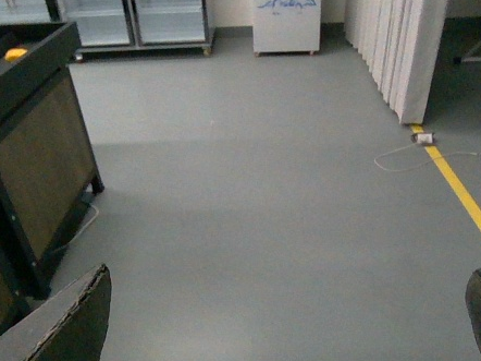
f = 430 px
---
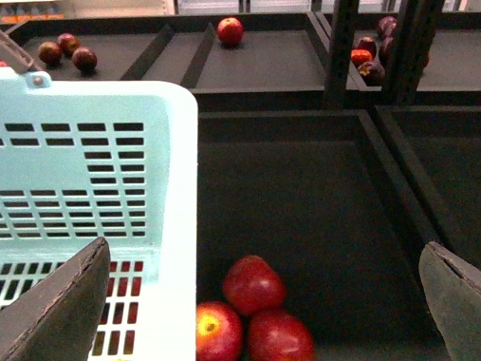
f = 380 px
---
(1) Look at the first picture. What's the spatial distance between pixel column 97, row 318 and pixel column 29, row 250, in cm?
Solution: 125.4
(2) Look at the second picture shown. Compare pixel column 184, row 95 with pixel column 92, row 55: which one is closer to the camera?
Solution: pixel column 184, row 95
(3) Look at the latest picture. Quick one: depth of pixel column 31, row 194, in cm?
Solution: 34.5
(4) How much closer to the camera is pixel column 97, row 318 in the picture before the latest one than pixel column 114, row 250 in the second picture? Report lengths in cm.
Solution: 30.7
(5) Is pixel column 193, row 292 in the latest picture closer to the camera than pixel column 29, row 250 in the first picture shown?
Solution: yes
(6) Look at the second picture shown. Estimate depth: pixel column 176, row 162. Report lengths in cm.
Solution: 24.2
